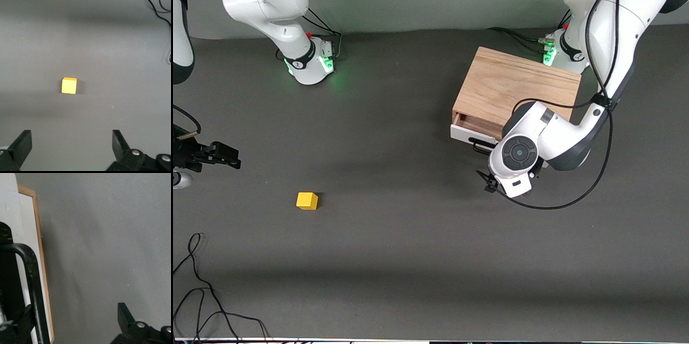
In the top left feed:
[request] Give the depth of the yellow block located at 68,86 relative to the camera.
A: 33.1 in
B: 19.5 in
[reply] B
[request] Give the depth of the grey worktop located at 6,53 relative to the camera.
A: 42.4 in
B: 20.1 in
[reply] B
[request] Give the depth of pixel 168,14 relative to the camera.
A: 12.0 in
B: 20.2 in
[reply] B
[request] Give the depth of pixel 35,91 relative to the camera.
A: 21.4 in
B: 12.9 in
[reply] A
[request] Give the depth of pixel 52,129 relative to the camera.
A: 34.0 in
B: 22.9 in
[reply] B
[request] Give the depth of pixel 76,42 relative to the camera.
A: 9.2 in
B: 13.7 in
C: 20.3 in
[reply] C
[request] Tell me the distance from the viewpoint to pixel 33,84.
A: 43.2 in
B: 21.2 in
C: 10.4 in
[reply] B
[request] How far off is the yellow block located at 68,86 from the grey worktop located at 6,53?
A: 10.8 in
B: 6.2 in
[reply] A
